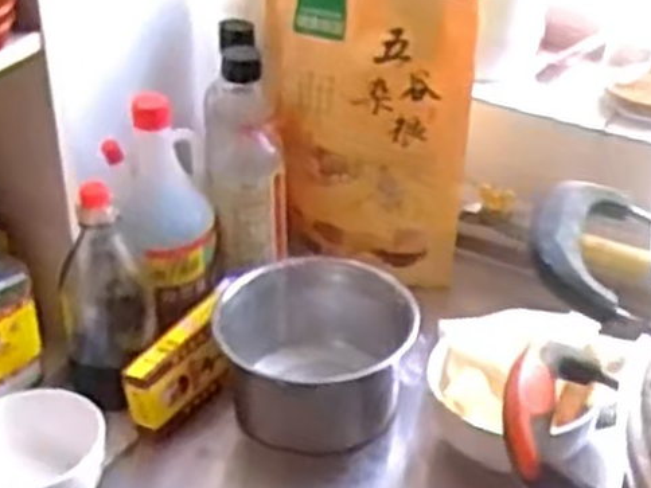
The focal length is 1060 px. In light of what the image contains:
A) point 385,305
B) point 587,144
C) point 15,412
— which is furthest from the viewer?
point 587,144

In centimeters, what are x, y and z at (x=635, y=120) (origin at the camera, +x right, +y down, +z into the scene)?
(27.7, -11.0, 93.0)

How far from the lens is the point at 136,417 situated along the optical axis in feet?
2.677

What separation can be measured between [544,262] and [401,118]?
20.57 inches

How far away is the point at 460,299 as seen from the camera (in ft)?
3.381

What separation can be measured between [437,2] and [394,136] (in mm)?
124

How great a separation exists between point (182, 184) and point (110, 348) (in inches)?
5.57

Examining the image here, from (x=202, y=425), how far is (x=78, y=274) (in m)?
0.161

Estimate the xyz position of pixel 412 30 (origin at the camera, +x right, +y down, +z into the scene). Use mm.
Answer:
(72, -179, 881)

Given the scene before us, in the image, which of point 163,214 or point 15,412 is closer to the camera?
point 15,412

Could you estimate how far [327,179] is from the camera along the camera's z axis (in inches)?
37.37

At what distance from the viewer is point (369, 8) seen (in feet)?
2.896

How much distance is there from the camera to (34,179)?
2.660 ft

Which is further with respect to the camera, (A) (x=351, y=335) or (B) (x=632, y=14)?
(B) (x=632, y=14)

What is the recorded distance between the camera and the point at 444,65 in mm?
886

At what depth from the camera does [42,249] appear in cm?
85.0

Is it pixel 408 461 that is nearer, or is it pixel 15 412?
pixel 15 412

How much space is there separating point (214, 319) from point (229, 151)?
0.149 m

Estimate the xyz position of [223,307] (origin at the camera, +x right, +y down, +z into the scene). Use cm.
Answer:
(-8.0, 5.0, 84.3)

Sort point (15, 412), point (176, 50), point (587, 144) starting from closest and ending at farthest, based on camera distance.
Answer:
1. point (15, 412)
2. point (176, 50)
3. point (587, 144)

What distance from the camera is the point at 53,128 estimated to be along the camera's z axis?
77.5 centimetres

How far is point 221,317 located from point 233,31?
0.803 feet

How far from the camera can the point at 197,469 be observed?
2.883ft
